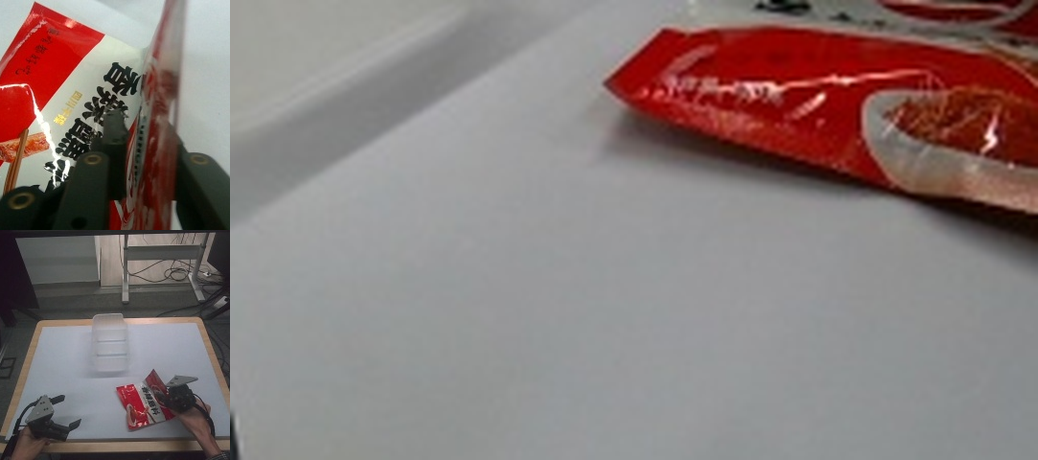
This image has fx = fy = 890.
* **the spot at pixel (609, 273) or the spot at pixel (522, 47) in front:** spot at pixel (609, 273)
* **the packet at (912, 121) depth from viewpoint (m):** 0.262
* **the spot at pixel (995, 331) distance from lens (m):** 0.229
